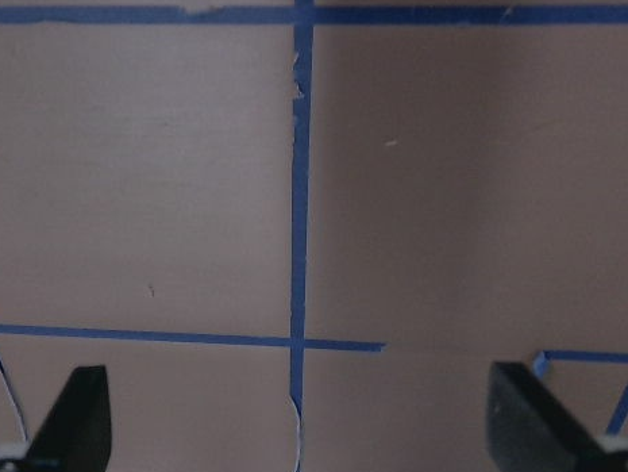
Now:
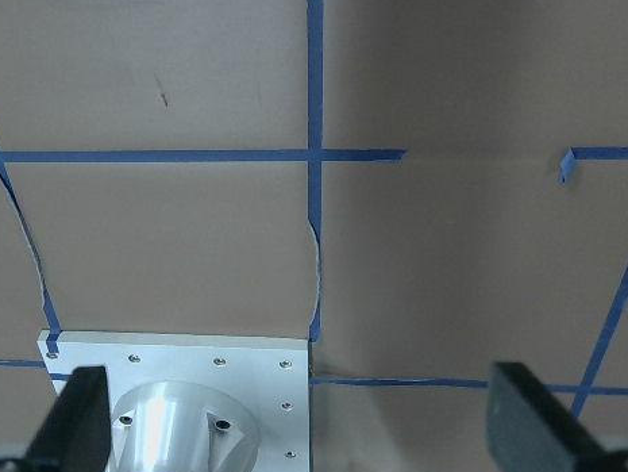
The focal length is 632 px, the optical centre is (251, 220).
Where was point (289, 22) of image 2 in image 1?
[274, 236]
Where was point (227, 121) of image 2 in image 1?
[212, 311]
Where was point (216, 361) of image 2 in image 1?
out of view
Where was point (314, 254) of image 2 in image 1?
[294, 424]
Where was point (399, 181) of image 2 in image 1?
[378, 369]
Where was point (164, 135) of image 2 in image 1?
[150, 320]
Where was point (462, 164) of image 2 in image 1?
[439, 358]
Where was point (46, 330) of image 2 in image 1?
out of view
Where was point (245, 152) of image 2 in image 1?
[229, 337]
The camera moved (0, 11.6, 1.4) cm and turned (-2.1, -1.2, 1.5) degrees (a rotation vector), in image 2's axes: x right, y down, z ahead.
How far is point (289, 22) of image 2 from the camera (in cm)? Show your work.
In image 1: (274, 236)
Lens distortion: small
With the camera's turn undone = (274, 236) rotated by (2.1, 1.2, -1.5) degrees = (287, 212)
Shift in y = 212 − 22 = 190 px
Pixels from centre = 212 − 220 = -8 px
Depth = (focal length × move down − pixels from centre × move ahead) ÷ shift = (632 × 11.6 − (-8) × 1.4) ÷ 190 = (7331.2 − (-11.2)) ÷ 190 = 7342.4 ÷ 190 = 38.6 cm
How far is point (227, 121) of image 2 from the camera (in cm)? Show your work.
In image 1: (212, 311)
Lens distortion: small
With the camera's turn undone = (212, 311) rotated by (2.1, 1.2, -1.5) degrees = (227, 288)
Shift in y = 288 − 121 = 167 px
Pixels from centre = 288 − 220 = 68 px
Depth = (focal length × move down − pixels from centre × move ahead) ÷ shift = (632 × 11.6 − 68 × 1.4) ÷ 167 = (7331.2 − 95.2) ÷ 167 = 7236 ÷ 167 = 43.3 cm
